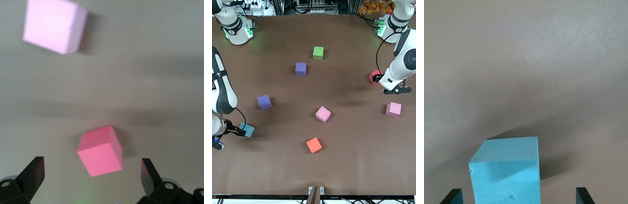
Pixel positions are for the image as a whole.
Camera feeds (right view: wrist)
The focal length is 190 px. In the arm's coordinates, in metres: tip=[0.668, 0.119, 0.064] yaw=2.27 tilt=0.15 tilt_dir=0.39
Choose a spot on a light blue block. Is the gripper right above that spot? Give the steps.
Light blue block: pixel (504, 176)
Going straight down, the gripper lands at: (521, 184)
Error right in the picture ~ -0.014 m
Error up in the picture ~ 0.008 m
Picture right, in the arm's axes = (cos(yaw), sin(yaw)) = (cos(2.27), sin(2.27)) = (-0.644, 0.765)
Picture up, in the arm's axes = (-sin(yaw), cos(yaw)) = (-0.765, -0.644)
Move = error right * picture right + error up * picture up = -0.014 * (-0.644, 0.765) + 0.008 * (-0.765, -0.644) = (0.003, -0.016) m
New position = tip + move = (0.668, 0.119) + (0.003, -0.016) = (0.671, 0.103) m
Length of the move = sqrt(0.003**2 + (-0.016)**2) = 0.016 m
Lined up (within 0.02 m)? 0.016 < 0.02, so yes
